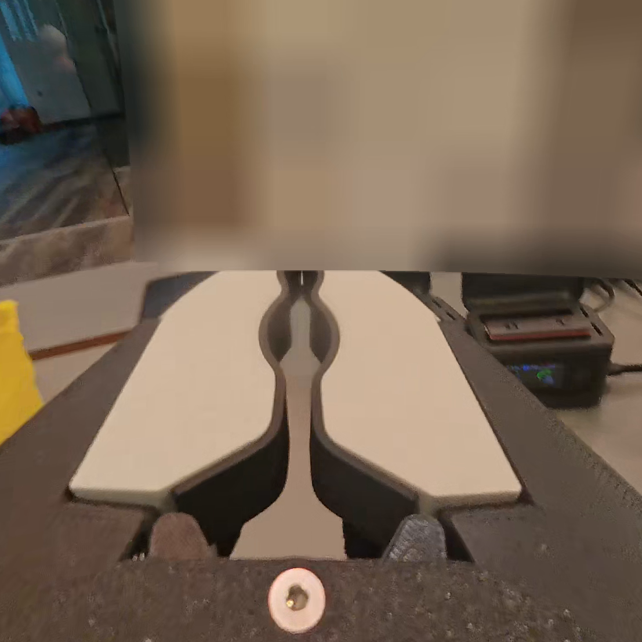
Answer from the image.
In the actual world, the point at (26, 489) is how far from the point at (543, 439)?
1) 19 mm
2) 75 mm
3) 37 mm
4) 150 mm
2) 75 mm
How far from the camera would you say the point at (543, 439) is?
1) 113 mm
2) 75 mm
2) 75 mm
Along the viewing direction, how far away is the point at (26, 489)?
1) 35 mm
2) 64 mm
2) 64 mm
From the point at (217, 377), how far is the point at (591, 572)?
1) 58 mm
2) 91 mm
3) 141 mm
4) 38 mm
1) 58 mm
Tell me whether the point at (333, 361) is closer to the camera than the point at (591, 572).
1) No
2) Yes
1) No
